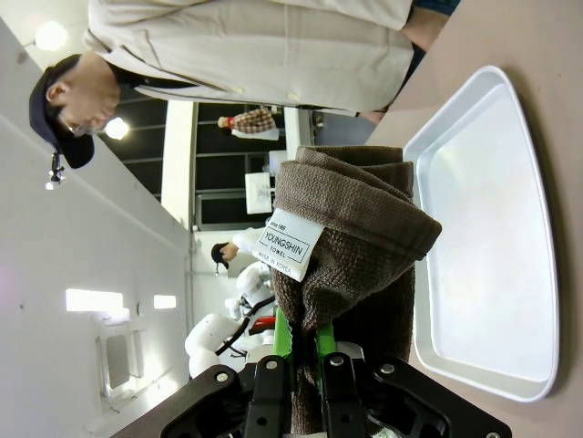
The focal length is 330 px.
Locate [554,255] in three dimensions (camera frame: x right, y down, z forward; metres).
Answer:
(0.229, 0.026, 0.225)

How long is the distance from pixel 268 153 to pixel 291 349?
5.349 meters

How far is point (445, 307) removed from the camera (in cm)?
44.6

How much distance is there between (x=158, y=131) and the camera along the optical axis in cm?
514.7

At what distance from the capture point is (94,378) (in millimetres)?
2225

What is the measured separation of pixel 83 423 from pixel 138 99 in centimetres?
510.3

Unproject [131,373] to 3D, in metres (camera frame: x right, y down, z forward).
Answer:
(-1.681, 1.554, 2.980)

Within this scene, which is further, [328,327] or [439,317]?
[439,317]

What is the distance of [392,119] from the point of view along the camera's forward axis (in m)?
0.622

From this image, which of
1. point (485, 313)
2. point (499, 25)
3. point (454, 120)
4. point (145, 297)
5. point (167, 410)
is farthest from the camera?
point (145, 297)

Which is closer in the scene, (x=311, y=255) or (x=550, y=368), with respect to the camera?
(x=311, y=255)

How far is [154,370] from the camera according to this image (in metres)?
3.635

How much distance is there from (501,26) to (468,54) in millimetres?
76

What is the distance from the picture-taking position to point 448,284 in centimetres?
44.1

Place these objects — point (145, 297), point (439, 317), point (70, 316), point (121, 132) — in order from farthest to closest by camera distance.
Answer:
point (121, 132) → point (145, 297) → point (70, 316) → point (439, 317)

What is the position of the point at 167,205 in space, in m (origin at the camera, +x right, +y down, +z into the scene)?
(-2.004, -0.319, 5.110)

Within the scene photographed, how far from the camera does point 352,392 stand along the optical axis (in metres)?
0.083

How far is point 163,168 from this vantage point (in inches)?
201.73

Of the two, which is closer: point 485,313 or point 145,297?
point 485,313

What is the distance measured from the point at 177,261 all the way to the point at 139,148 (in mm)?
2007

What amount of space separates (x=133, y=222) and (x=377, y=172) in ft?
12.820

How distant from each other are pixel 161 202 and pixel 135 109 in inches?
69.79

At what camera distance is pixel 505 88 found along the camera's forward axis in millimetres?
290
